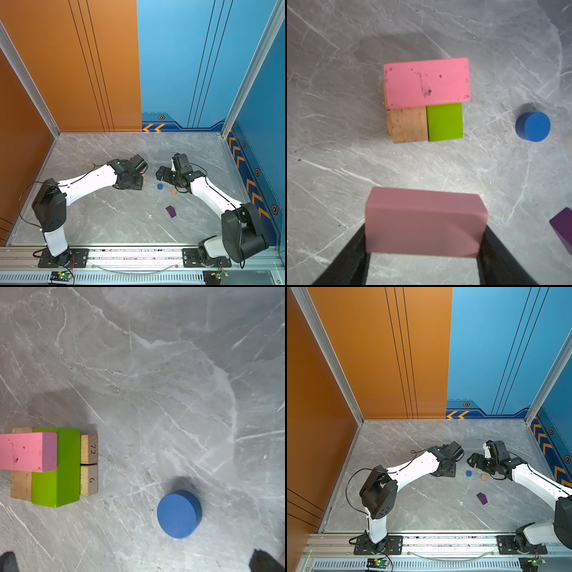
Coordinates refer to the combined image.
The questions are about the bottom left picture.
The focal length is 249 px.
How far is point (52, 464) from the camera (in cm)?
19.3
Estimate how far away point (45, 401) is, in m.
0.274
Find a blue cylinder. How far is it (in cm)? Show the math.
Pixel: (179, 514)
Edges: (160, 524), (200, 504)
Size in pixels = sqrt((200 - 160)^2 + (524 - 504)^2) = 45 px
Real size ≈ 3.3 cm
Distance = focal length * real size / size in pixels = 249 * 3.3 / 45 = 18.3 cm
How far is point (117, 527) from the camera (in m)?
0.220
